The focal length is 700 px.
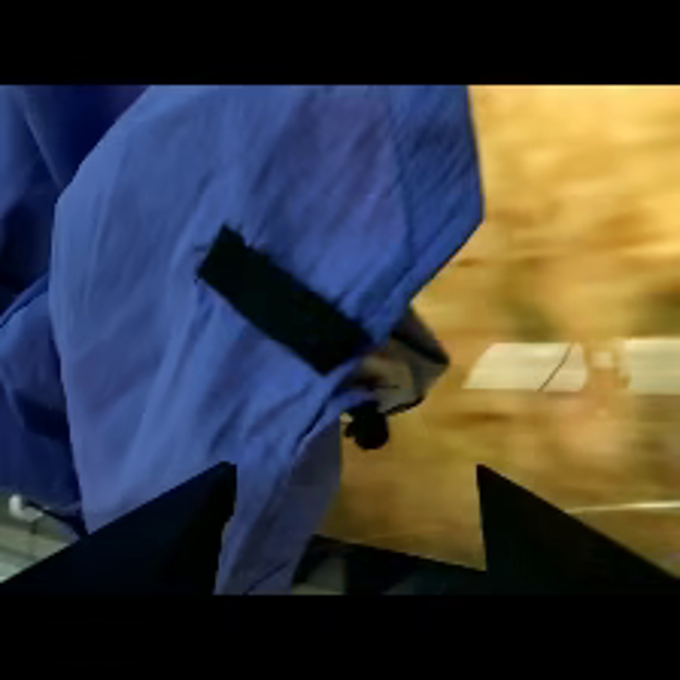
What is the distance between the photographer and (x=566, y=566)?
11.4 centimetres

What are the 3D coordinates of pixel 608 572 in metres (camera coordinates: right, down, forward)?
(0.049, 0.031, 0.110)

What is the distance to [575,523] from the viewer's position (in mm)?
131

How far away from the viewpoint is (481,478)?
6.32 inches

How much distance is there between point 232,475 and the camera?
0.165 meters

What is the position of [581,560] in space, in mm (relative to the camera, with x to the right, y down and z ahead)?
(47, 30, 115)

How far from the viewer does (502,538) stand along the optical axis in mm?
144

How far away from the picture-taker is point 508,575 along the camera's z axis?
0.463ft

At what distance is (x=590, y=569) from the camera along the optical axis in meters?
0.111

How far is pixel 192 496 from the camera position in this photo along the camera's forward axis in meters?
0.143

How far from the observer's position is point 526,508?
0.451 ft
